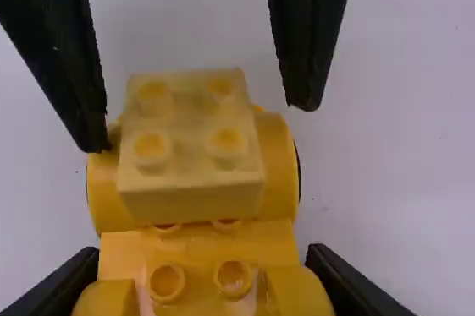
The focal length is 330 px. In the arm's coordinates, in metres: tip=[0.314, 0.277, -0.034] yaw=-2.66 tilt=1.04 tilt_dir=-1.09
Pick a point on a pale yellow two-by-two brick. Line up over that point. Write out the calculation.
Pale yellow two-by-two brick: pixel (191, 125)
Where the gripper would land: (207, 264)
Error right in the picture ~ -0.003 m
Error up in the picture ~ 0.025 m
Picture right, in the arm's axes = (cos(yaw), sin(yaw)) = (cos(-2.66), sin(-2.66)) = (-0.886, -0.463)
Picture up, in the arm's axes = (-sin(yaw), cos(yaw)) = (0.463, -0.886)
Move = error right * picture right + error up * picture up = -0.003 * (-0.886, -0.463) + 0.025 * (0.463, -0.886) = (0.014, -0.021) m
New position = tip + move = (0.314, 0.277) + (0.014, -0.021) = (0.328, 0.256) m
Length of the move = sqrt(0.014**2 + (-0.021)**2) = 0.025 m
Lined up before moving (within 0.02 m)? 0.025 >= 0.02, so no
